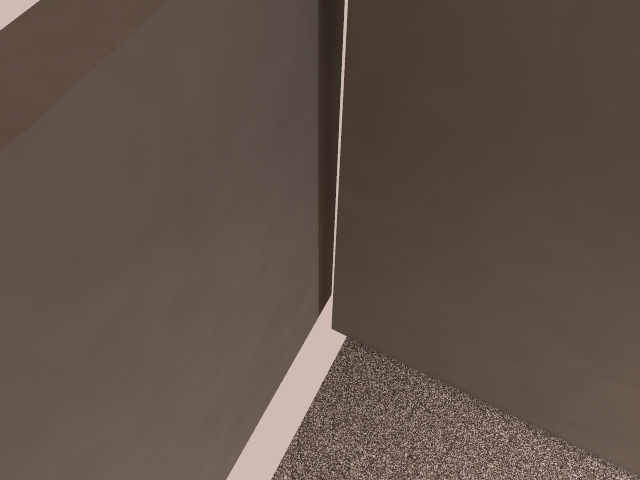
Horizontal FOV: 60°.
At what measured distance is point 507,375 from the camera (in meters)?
2.624

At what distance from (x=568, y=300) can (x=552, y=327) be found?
216 mm

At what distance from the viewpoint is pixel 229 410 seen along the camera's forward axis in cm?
233.1

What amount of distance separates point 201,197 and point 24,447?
0.651 meters

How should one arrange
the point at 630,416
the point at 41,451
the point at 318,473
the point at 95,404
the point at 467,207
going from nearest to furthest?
the point at 41,451, the point at 95,404, the point at 467,207, the point at 630,416, the point at 318,473

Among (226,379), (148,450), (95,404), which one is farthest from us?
(226,379)

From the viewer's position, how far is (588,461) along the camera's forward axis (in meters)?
2.826

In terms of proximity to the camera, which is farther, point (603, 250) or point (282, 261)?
point (282, 261)

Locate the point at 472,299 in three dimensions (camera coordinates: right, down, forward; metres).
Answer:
(0.624, 0.243, 2.260)

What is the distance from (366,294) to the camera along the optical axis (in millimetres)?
2673

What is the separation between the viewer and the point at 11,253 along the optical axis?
34.08 inches

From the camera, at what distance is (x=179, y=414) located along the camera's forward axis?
5.952 feet

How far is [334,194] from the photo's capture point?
2.482 metres

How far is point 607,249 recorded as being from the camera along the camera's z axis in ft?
5.531

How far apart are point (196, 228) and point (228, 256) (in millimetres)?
275

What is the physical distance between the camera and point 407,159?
1.801 meters

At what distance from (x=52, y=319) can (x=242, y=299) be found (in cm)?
93.3

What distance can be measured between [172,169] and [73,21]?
0.351m

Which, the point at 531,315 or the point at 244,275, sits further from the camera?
the point at 531,315

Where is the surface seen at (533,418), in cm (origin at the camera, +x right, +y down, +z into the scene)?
(110.2, 92.2, 285.2)

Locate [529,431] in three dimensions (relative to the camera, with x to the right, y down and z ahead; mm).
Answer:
(1102, 1008, 2906)

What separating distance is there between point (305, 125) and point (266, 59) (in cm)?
44.4

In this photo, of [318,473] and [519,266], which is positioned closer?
[519,266]
